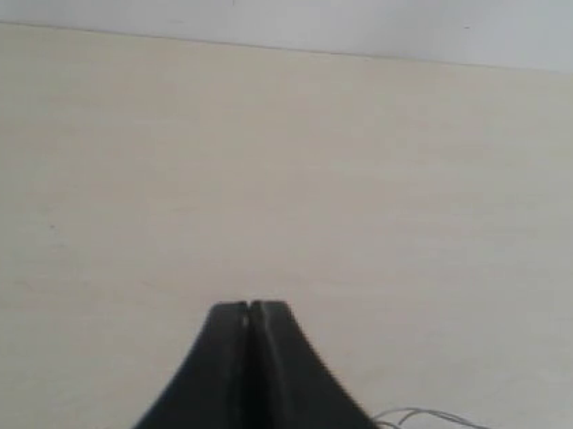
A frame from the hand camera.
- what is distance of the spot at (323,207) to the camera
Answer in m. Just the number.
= 0.531
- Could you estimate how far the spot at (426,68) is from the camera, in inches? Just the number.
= 29.0
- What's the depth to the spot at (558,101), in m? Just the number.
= 0.757
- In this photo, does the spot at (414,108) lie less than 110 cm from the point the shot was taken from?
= yes
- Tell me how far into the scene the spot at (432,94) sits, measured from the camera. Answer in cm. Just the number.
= 69.9
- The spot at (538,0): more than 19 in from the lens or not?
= yes
